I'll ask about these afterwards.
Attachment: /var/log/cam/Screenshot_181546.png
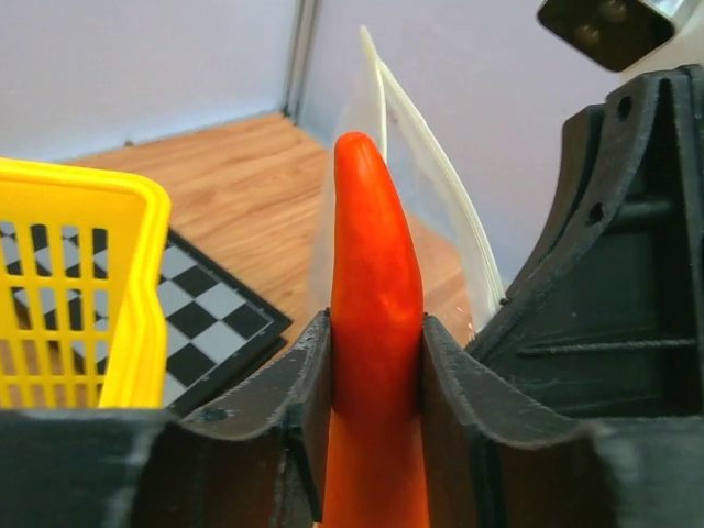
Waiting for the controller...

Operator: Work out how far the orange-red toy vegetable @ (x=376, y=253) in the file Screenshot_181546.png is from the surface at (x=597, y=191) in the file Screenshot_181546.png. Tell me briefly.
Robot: My estimate is 7.3 cm.
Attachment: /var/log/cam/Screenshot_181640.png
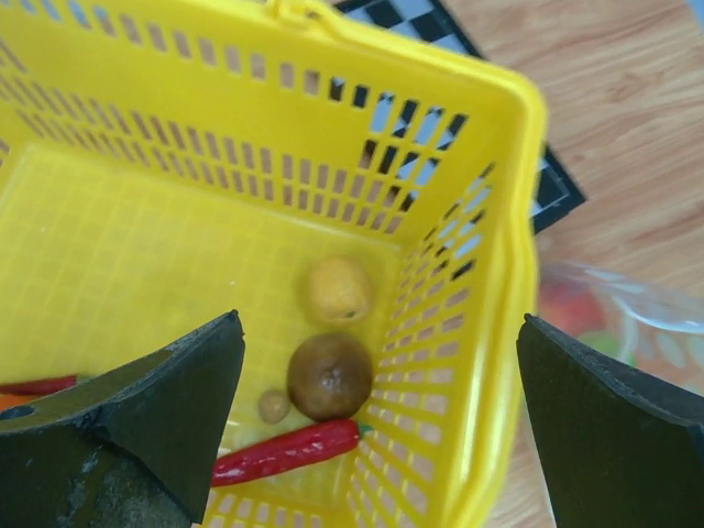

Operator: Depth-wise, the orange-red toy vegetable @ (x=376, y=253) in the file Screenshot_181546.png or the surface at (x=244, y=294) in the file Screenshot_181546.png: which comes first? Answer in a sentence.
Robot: The orange-red toy vegetable @ (x=376, y=253) in the file Screenshot_181546.png is closest.
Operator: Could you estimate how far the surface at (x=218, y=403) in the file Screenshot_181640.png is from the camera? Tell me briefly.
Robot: Approximately 12.9 cm.
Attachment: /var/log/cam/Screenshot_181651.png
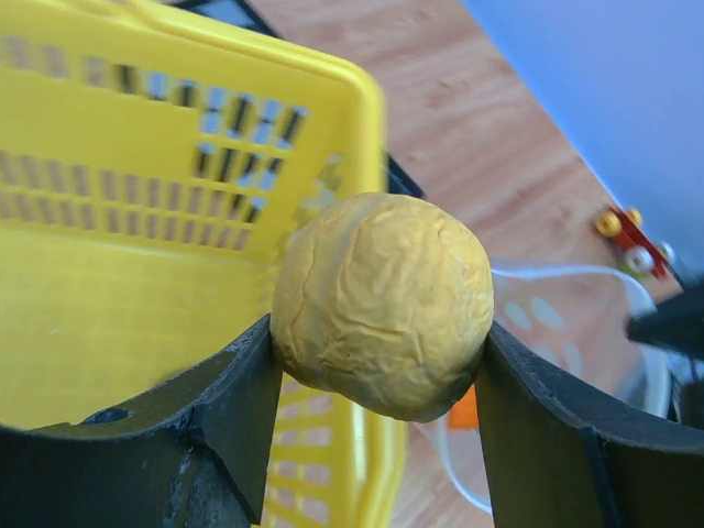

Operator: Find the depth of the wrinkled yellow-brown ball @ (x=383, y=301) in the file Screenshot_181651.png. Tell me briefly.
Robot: I'd say 10.5 cm.
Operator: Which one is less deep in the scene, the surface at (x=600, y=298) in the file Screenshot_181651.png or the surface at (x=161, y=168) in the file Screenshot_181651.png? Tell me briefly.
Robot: The surface at (x=161, y=168) in the file Screenshot_181651.png.
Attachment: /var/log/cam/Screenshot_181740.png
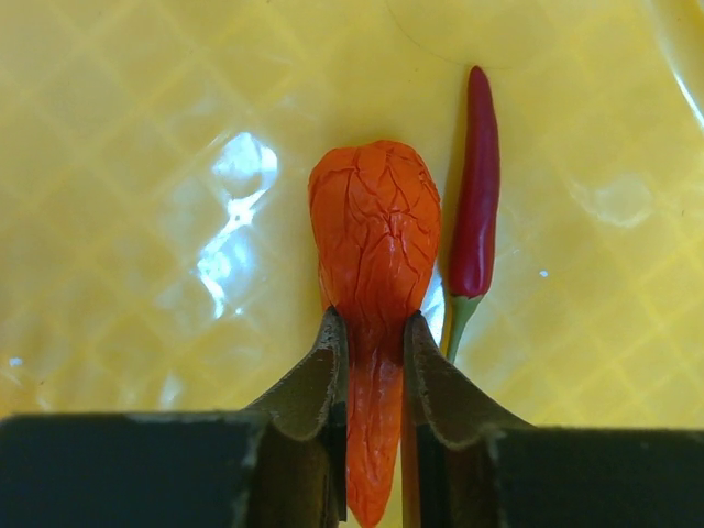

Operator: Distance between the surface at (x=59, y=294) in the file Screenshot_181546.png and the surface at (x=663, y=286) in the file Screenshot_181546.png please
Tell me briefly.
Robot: Roughly 33.2 cm.
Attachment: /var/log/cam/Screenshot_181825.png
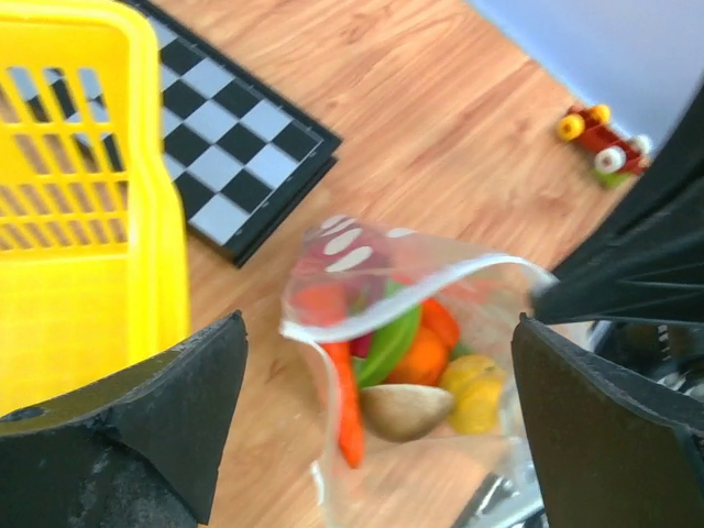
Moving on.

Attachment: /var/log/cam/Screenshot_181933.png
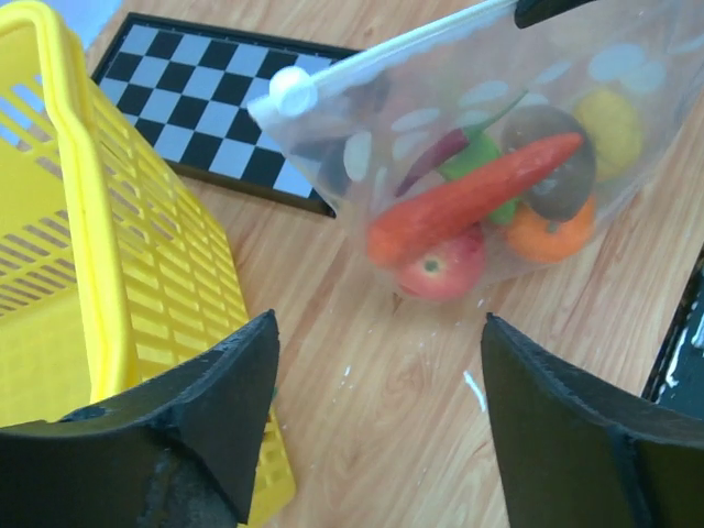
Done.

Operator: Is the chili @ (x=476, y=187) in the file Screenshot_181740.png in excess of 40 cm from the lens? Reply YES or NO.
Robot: NO
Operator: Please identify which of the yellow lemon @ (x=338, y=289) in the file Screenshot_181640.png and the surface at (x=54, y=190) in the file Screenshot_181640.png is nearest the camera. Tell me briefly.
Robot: The yellow lemon @ (x=338, y=289) in the file Screenshot_181640.png is closest.
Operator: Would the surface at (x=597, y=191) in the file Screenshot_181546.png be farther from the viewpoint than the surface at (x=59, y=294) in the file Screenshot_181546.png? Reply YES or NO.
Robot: NO
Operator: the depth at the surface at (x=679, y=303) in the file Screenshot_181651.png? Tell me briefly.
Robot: I'd estimate 24.1 cm.
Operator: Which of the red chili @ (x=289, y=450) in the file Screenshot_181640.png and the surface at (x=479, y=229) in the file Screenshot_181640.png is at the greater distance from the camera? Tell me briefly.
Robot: Looks like the red chili @ (x=289, y=450) in the file Screenshot_181640.png.
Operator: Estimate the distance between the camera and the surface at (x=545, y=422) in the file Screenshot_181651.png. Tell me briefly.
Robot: Looks like 7.8 cm.
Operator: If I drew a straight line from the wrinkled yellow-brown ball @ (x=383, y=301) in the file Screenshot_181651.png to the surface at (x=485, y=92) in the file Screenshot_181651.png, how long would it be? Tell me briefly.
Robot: Roughly 63.2 cm in a straight line.
